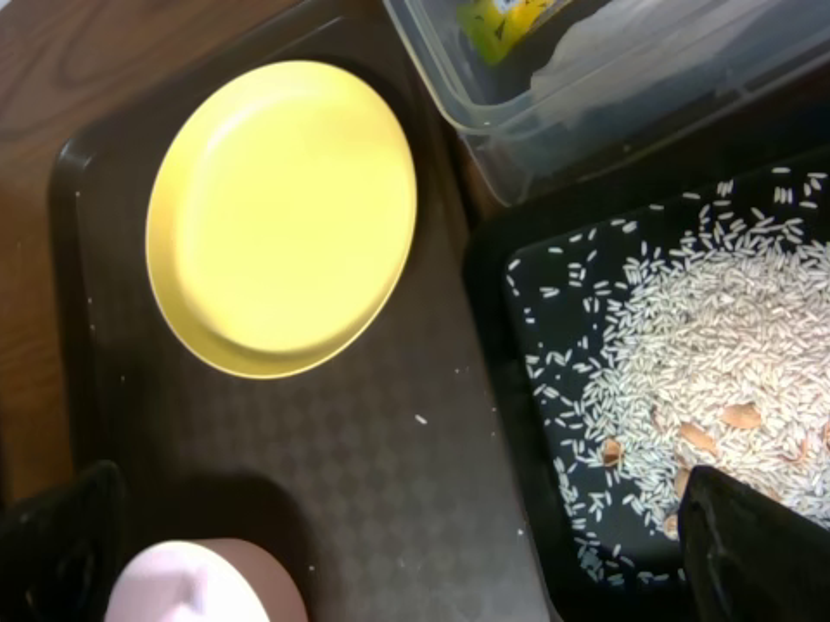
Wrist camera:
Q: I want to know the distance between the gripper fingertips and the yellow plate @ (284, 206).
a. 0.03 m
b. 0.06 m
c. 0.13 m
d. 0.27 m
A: d. 0.27 m
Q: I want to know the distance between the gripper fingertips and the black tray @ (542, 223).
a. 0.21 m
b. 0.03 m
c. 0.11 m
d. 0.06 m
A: a. 0.21 m
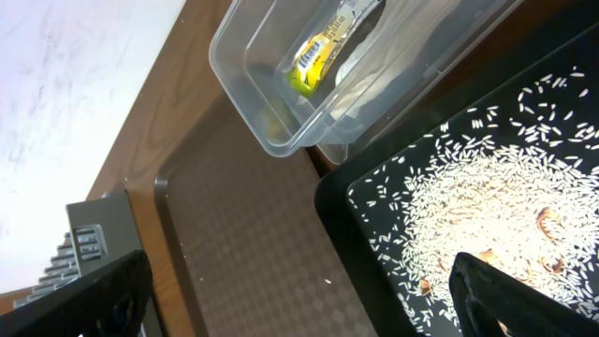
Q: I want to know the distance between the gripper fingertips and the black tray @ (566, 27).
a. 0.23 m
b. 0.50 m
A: a. 0.23 m
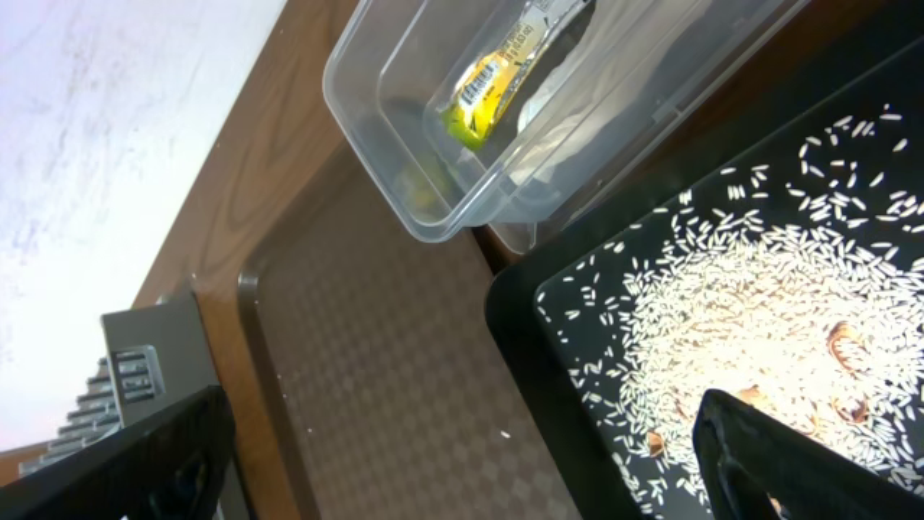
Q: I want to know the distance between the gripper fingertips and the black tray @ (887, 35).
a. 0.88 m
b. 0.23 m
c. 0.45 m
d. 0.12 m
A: b. 0.23 m
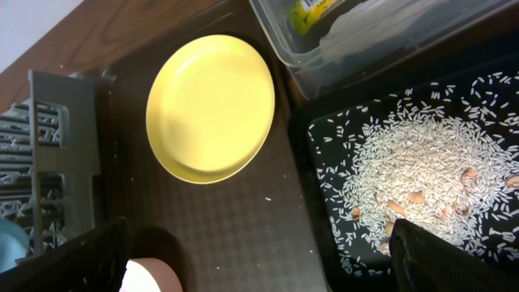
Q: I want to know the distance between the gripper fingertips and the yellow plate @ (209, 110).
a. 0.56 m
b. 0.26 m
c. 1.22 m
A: b. 0.26 m
